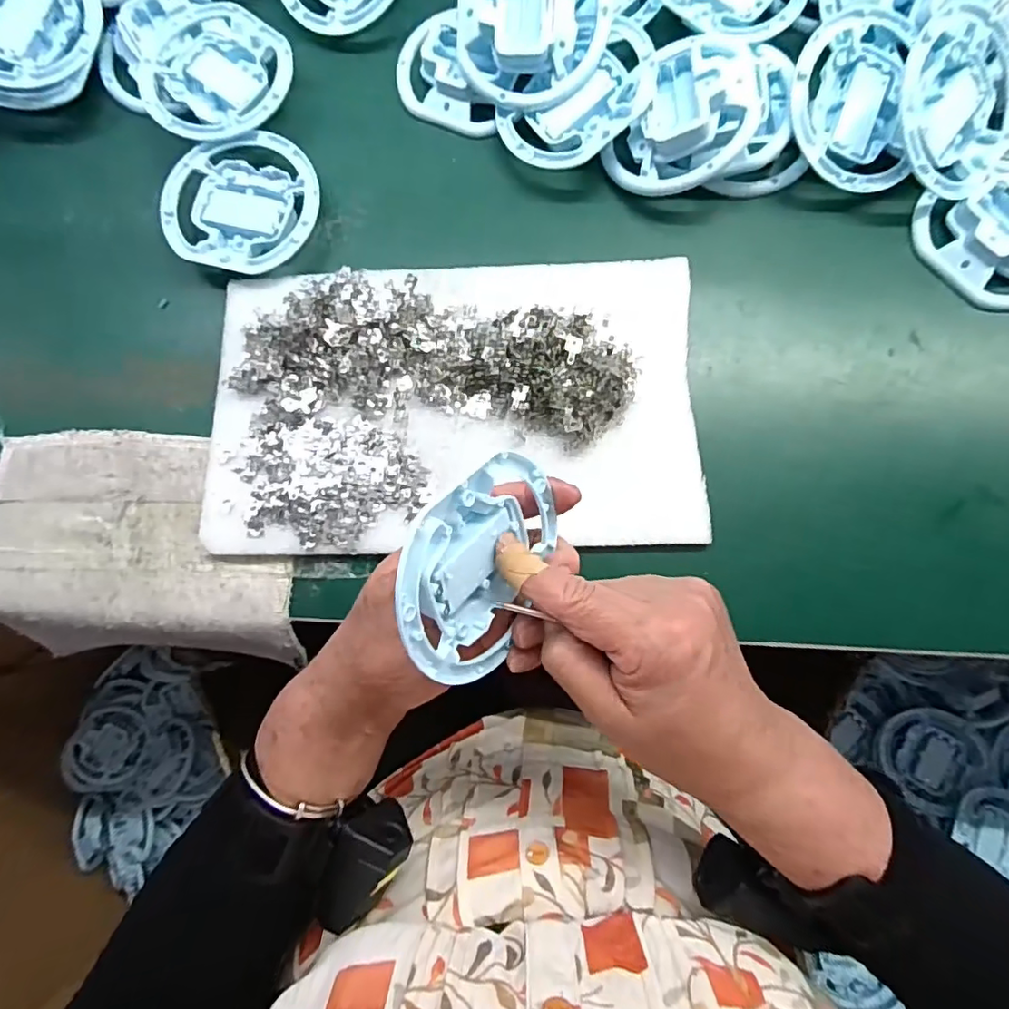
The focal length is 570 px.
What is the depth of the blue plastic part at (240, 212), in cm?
39.2
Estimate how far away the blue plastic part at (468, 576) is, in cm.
26.4
